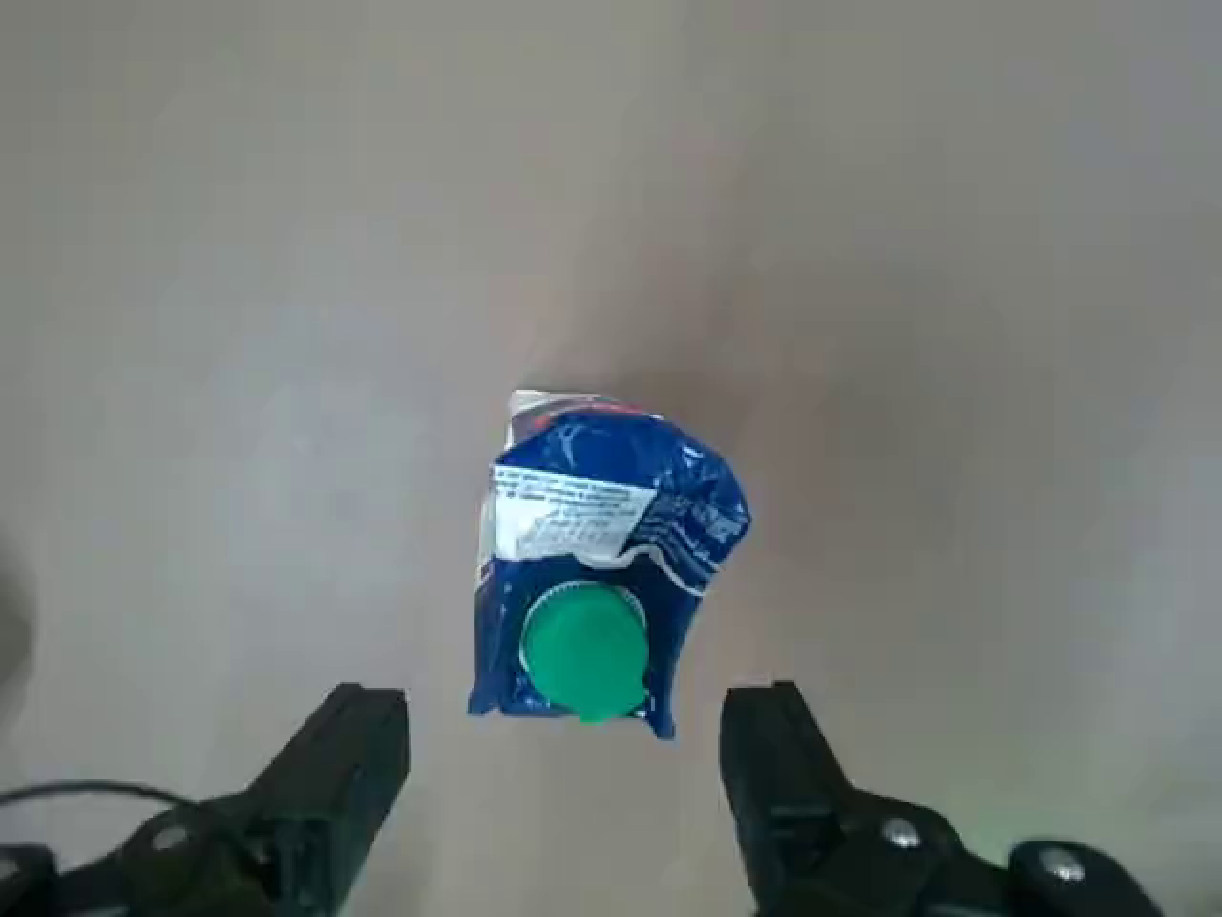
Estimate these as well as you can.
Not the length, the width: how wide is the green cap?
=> 0.033 m
